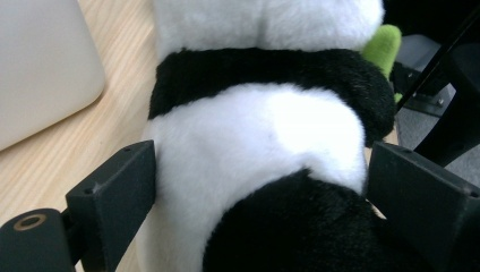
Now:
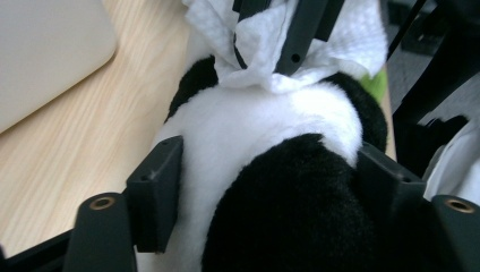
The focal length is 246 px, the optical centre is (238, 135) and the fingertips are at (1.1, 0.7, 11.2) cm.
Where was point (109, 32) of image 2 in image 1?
[98, 71]
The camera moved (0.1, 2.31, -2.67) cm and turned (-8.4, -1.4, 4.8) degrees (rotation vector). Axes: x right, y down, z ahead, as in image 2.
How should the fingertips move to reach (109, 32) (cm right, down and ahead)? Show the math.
Match in image 1: (98, 71)
Lens distortion: small
With the camera's turn undone = (98, 71) rotated by (8.4, 1.4, -4.8) degrees = (93, 44)
Shift in x = 93 − 109 = -16 px
Pixels from centre = 93 − 238 = -145 px
Depth = (focal length × move right − pixels from centre × move ahead) ÷ shift = (246 × 0.1 − (-145) × (-2.67)) ÷ (-16) = (24.6 − 387.15) ÷ (-16) = -362.55 ÷ (-16) = 22.7 cm
Right of the camera ≈ -12.1 cm
Down from the camera ≈ -9.6 cm
From the fingertips = (right, down, depth) − fingertips = (-12.1, -9.6, 22.7) − (1.1, 0.7, 11.2) = (-13.2, -10.3, 11.5) cm
Between the fingers? no
